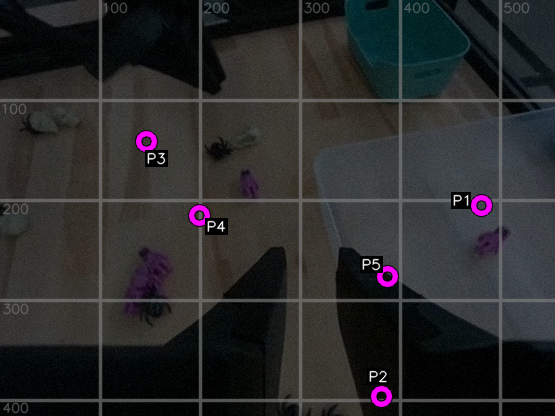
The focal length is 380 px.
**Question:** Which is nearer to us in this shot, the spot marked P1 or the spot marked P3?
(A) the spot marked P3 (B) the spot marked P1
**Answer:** B

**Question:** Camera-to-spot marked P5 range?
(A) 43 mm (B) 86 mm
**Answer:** B

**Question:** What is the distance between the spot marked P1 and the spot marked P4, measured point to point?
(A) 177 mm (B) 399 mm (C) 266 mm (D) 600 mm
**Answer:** C

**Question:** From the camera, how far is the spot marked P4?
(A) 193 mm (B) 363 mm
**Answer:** B

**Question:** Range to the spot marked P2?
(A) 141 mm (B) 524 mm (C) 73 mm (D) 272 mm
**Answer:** C

